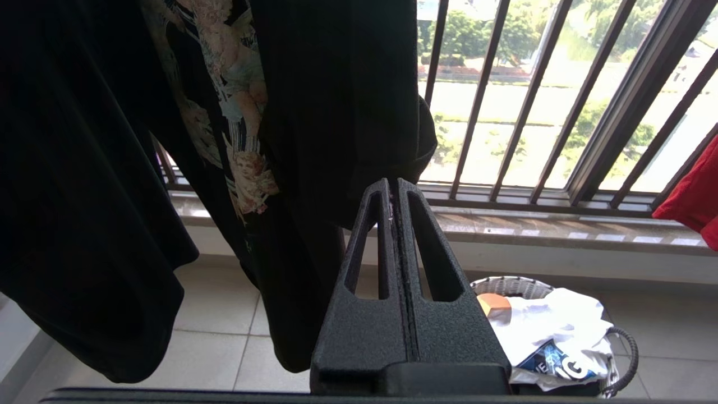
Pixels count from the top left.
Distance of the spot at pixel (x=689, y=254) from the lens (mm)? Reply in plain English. Close to 1141 millimeters.
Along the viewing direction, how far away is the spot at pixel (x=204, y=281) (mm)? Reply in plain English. The depth is 1358 millimeters.
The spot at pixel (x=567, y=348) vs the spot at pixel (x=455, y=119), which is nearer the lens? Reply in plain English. The spot at pixel (x=567, y=348), it seems.
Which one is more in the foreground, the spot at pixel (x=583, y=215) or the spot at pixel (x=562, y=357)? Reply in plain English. The nearer one is the spot at pixel (x=562, y=357).
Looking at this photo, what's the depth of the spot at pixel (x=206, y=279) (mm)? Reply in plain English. Roughly 1366 millimeters.
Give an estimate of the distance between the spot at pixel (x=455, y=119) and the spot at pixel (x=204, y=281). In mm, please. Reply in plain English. Around 1049 millimeters, point to point.
